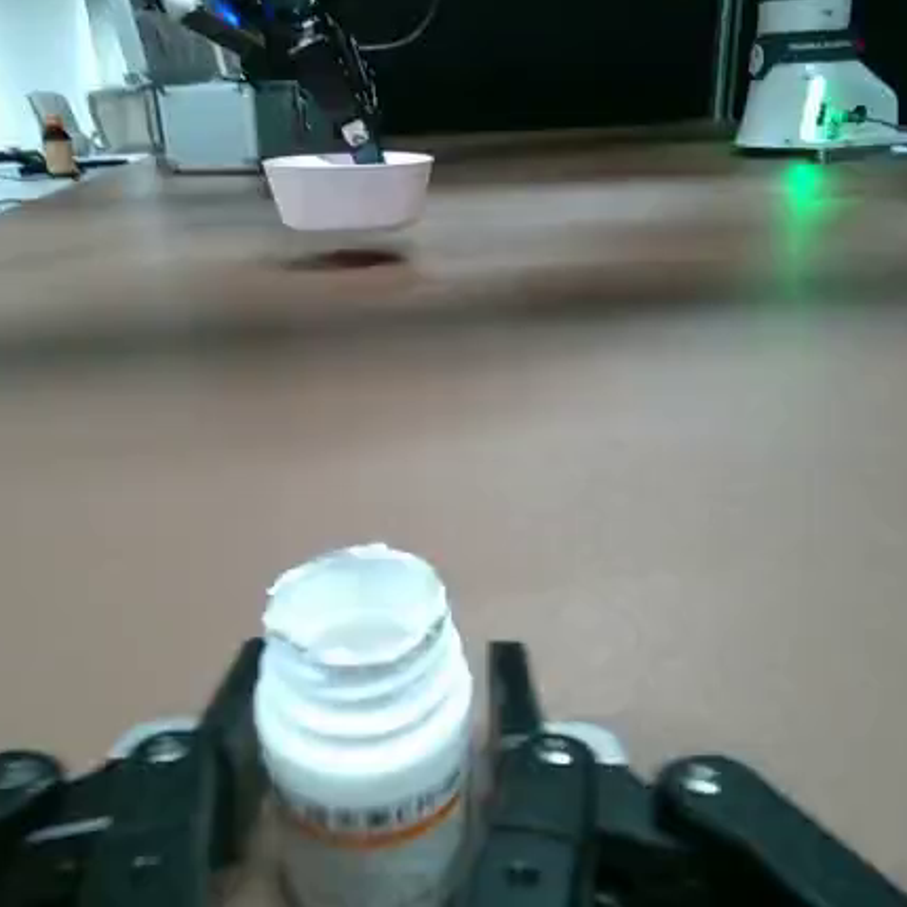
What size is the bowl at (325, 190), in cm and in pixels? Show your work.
True size: about 10.2 cm
Opposite edges: (273, 194), (425, 190)
Apparent size = sqrt((425 - 273)^2 + (194 - 190)^2) = 152 px
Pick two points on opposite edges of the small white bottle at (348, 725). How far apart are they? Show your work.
True size: about 3.2 cm
Opposite edges: (258, 725), (469, 725)
Apparent size = 469 - 258 = 211 px
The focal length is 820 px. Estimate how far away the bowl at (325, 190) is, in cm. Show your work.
Distance = focal length * true size / apparent size = 820 * 10.2 / 152 = 55.0 cm
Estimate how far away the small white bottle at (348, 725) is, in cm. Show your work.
Distance = focal length * true size / apparent size = 820 * 3.2 / 211 = 12.4 cm
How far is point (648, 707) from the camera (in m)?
0.175
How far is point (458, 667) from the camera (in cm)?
12.7
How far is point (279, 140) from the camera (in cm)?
119.6
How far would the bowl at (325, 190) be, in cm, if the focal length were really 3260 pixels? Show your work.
Distance = focal length * true size / apparent size = 3260 * 10.2 / 152 = 218.8 cm
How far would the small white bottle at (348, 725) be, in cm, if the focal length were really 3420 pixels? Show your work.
Distance = focal length * true size / apparent size = 3420 * 3.2 / 211 = 51.9 cm
